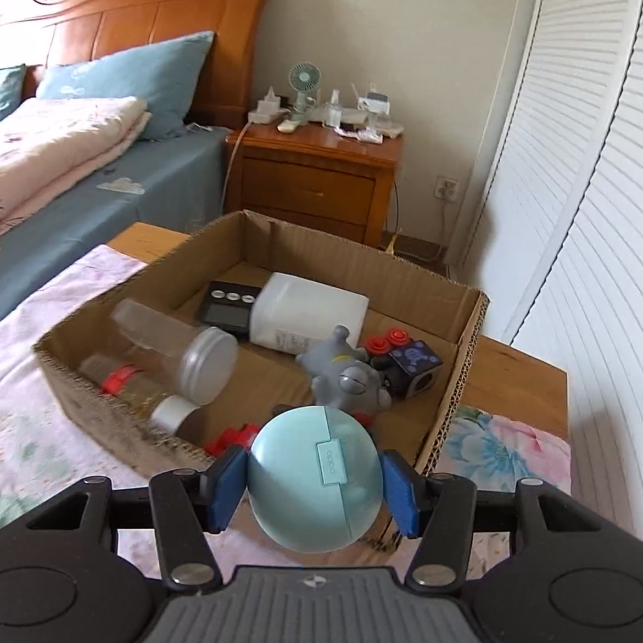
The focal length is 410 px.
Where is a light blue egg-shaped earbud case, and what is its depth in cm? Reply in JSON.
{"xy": [315, 476], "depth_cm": 13.0}
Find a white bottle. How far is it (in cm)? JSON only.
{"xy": [309, 314], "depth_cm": 30.7}
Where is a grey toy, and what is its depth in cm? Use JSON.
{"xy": [348, 378], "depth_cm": 24.7}
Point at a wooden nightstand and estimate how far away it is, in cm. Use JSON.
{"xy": [315, 172], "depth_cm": 102.3}
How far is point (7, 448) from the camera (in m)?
0.250
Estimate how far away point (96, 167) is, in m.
0.825
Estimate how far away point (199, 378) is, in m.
0.255
